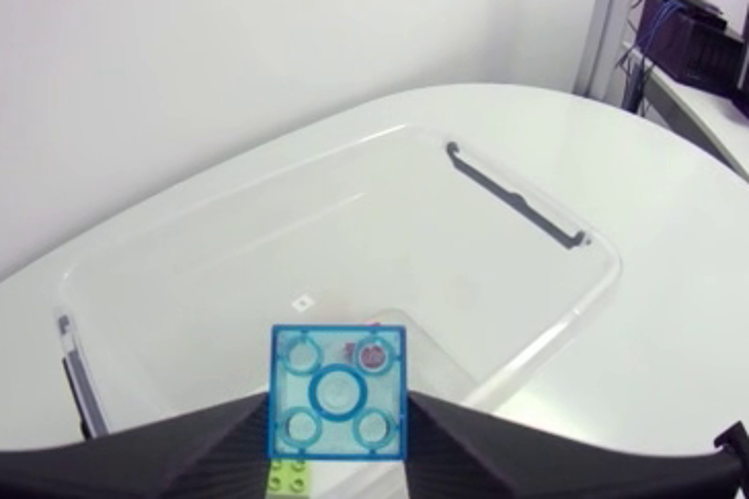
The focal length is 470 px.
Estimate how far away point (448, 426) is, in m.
0.073
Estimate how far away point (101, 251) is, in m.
0.236
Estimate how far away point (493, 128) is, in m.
0.674
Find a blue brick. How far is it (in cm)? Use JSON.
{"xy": [339, 391], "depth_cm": 10.3}
